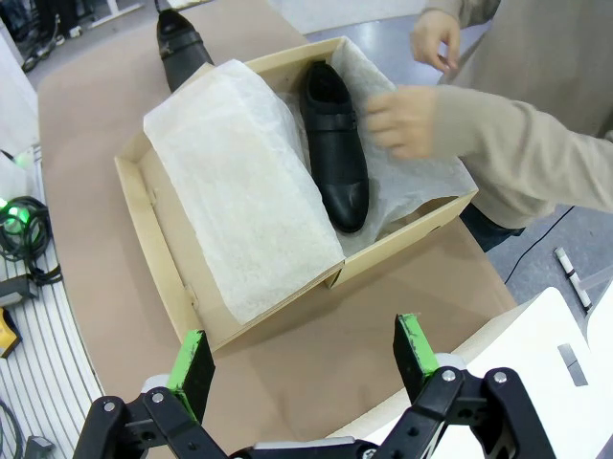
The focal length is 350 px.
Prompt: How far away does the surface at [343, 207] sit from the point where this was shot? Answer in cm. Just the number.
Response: 46.5

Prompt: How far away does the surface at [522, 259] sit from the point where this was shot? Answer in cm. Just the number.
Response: 112.9

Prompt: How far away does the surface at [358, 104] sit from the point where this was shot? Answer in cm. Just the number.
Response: 49.7

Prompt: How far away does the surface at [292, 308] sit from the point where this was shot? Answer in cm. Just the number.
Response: 46.8

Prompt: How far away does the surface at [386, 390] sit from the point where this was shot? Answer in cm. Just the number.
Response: 41.4

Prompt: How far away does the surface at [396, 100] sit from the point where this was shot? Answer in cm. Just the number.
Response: 34.6

